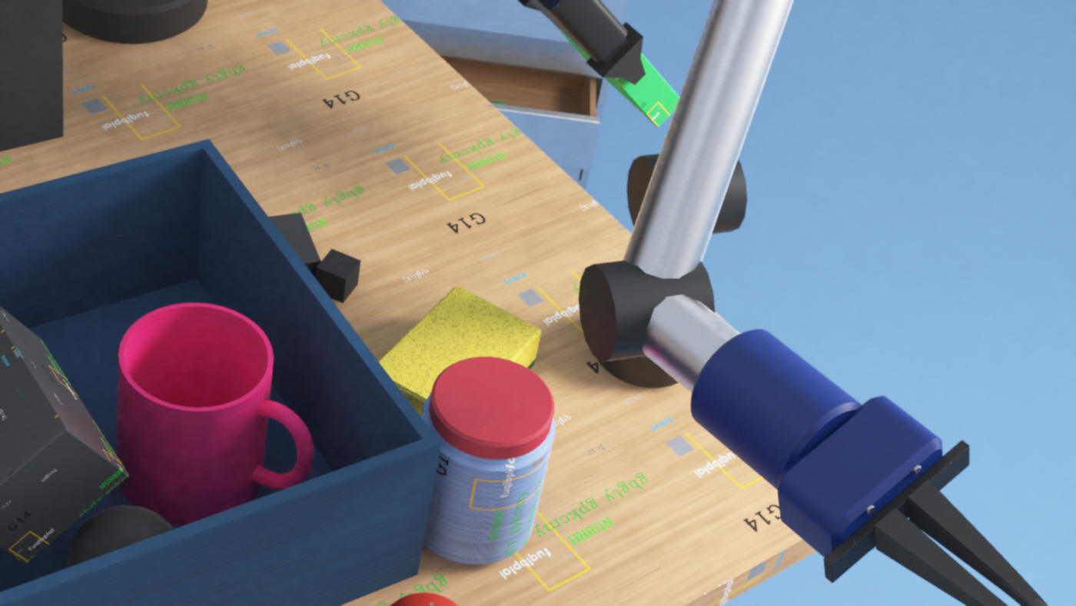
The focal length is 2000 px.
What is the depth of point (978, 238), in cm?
305.1
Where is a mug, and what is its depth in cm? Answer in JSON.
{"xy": [199, 443], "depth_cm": 118.4}
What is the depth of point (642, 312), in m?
1.119
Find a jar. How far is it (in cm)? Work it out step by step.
Position in the image: (487, 457)
Edges: (488, 357), (488, 563)
Span in the image = 563 - 357 = 206 px
Physical span ≈ 12.9 cm
Depth = focal length * physical span / span in the image = 2000 * 12.9 / 206 = 125.2 cm
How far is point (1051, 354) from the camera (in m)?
2.881
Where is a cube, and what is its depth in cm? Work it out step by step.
Position in the image: (338, 274)
Edges: (317, 267), (357, 284)
Span in the image = sqrt((357 - 317)^2 + (284 - 267)^2) = 43 px
Physical span ≈ 3.1 cm
Depth = focal length * physical span / span in the image = 2000 * 3.1 / 43 = 144.2 cm
